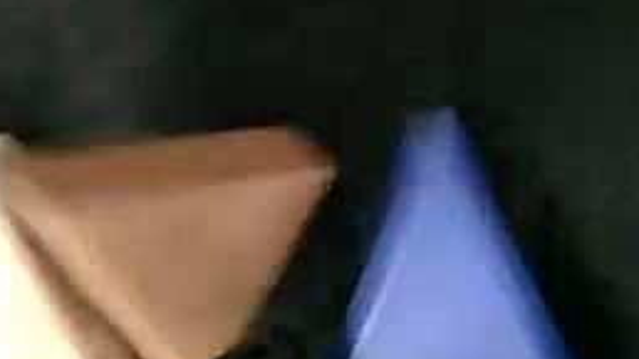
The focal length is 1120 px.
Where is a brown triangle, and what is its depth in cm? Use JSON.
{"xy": [172, 238], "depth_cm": 10.8}
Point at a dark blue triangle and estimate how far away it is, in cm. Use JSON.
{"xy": [444, 337], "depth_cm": 11.9}
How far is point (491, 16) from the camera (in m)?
0.107
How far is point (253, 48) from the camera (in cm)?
10.8
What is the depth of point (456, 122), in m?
0.112
